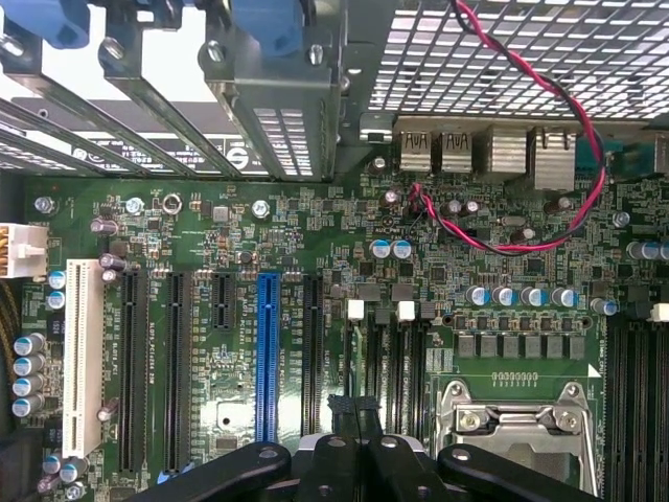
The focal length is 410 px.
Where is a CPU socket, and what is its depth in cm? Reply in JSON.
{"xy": [517, 429], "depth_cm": 18.7}
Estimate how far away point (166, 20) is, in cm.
8.3
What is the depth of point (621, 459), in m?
0.193
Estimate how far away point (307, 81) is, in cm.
8.4
